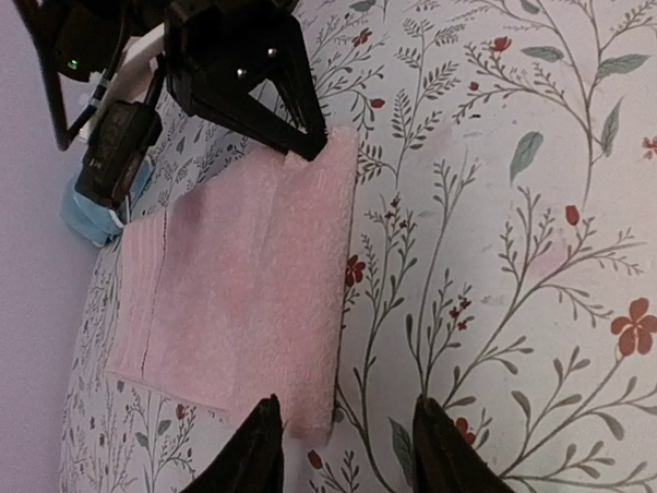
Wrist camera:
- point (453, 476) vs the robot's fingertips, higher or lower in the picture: lower
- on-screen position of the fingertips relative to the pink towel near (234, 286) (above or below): below
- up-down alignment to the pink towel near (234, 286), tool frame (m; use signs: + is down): 0.028
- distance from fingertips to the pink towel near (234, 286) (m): 0.122
